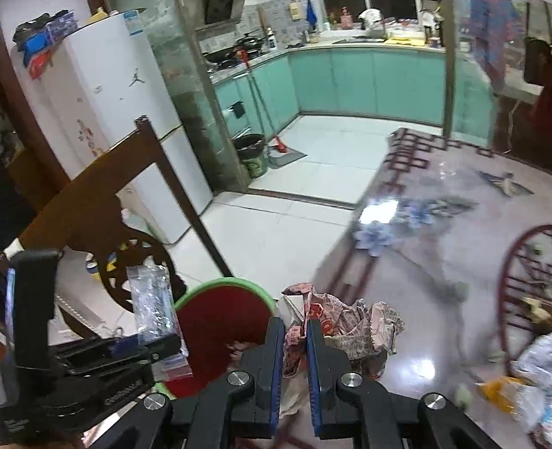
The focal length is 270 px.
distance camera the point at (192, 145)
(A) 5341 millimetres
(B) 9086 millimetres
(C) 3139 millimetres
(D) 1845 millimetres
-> D
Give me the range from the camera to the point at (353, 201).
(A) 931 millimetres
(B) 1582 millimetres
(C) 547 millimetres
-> B
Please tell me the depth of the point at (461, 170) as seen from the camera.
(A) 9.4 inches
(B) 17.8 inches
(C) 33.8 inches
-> B
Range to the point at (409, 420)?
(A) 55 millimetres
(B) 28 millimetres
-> A
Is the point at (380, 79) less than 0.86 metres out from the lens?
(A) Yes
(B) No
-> B
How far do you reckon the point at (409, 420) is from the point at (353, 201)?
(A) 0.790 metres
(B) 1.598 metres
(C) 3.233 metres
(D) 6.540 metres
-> B
